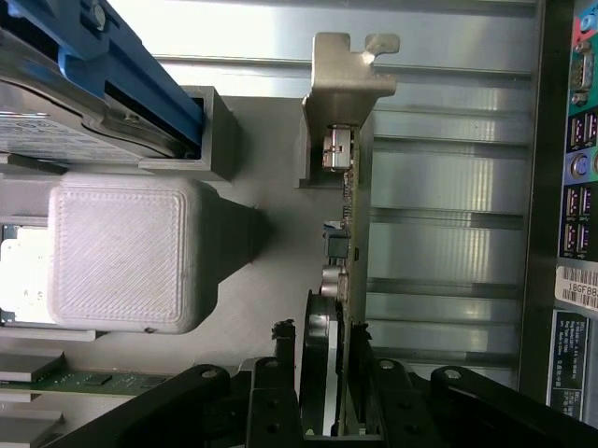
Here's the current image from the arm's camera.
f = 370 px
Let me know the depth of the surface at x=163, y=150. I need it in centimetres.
15 cm
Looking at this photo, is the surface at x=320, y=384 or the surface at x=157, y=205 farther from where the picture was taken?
The surface at x=320, y=384
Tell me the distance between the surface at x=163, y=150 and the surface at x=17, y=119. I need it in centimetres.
5 cm
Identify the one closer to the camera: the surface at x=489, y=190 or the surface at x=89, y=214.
The surface at x=89, y=214
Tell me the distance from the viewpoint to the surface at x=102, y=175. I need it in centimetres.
6 cm
